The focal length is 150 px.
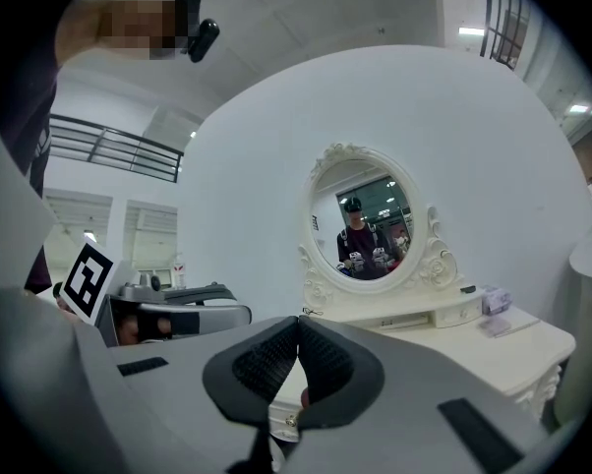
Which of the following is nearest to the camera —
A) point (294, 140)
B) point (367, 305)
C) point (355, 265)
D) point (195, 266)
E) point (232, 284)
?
point (367, 305)

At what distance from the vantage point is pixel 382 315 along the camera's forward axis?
16.74 inches

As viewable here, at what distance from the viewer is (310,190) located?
74.0cm

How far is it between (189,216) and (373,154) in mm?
1938

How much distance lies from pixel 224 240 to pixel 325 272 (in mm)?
866

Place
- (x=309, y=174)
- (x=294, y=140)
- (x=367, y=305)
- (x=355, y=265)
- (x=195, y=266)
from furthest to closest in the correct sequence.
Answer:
(x=195, y=266), (x=294, y=140), (x=309, y=174), (x=355, y=265), (x=367, y=305)

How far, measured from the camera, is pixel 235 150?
1191 mm

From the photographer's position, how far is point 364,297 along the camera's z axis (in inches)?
22.31

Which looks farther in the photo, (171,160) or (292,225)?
(171,160)

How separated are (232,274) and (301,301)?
593 mm

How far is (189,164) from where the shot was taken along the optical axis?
1.871m

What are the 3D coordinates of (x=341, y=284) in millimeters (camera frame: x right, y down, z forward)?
(198, 206, 609)

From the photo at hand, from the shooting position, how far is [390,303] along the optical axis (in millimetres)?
501

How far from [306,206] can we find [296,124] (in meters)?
0.593

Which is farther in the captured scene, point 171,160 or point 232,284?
point 171,160

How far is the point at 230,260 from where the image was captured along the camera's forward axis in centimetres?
107.2

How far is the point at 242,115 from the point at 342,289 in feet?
5.774

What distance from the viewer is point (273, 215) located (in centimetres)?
88.3

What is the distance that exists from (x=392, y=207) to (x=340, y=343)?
674mm

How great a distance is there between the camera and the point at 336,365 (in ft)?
0.188

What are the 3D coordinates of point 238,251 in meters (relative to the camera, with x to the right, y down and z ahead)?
(-0.415, 0.101, 1.031)

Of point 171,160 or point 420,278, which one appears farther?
point 171,160

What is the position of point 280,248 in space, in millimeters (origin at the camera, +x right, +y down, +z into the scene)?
(-87, 65, 841)
